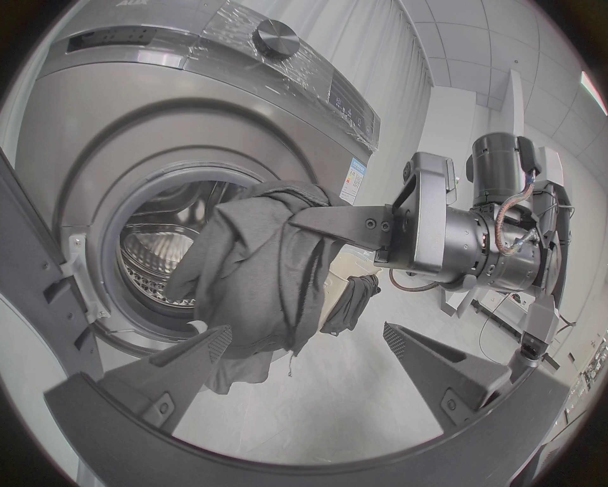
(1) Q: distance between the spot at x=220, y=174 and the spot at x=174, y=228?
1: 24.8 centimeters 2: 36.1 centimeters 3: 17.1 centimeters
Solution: 2
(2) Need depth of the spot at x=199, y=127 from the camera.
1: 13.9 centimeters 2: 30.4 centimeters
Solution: 1
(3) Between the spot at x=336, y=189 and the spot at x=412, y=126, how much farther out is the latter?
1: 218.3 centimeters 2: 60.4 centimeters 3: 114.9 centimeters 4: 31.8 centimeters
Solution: 3
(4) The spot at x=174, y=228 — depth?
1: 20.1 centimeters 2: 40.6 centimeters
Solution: 2
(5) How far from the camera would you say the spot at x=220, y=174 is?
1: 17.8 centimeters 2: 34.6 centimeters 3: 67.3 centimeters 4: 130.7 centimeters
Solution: 1
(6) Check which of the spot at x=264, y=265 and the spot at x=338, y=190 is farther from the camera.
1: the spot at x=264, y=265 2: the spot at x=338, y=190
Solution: 2
